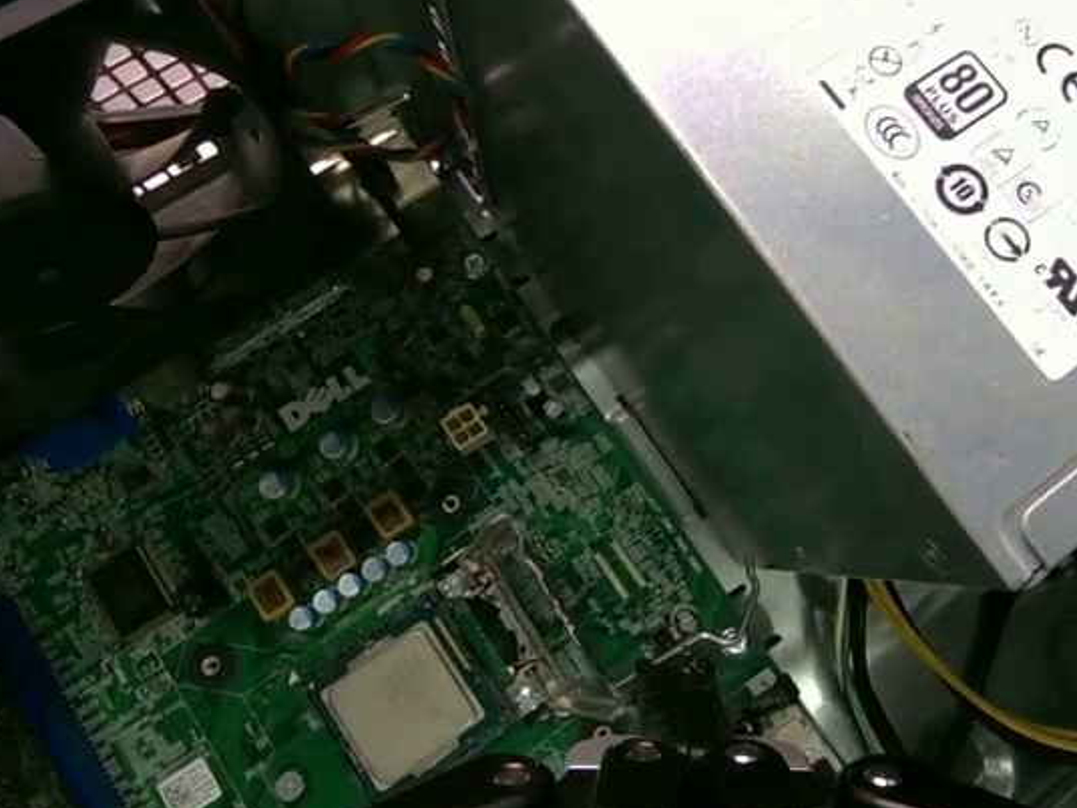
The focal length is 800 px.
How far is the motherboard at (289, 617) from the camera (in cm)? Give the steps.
True size ≈ 16.0 cm
Endpoints: (92, 744), (604, 415)
Size in pixels = √((604 − 92)² + (744 − 415)²) = 609 px
Depth = focal length × true size / size in pixels = 800 × 16.0 / 609 = 21.0 cm
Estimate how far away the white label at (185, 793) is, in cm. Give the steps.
True size ≈ 1.3 cm
Endpoints: (168, 805), (211, 776)
Size in pixels = √((211 − 168)² + (805 − 776)²) = 52 px
Depth = focal length × true size / size in pixels = 800 × 1.3 / 52 = 20.0 cm
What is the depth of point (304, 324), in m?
0.23
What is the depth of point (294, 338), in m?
0.23
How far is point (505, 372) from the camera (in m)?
0.23
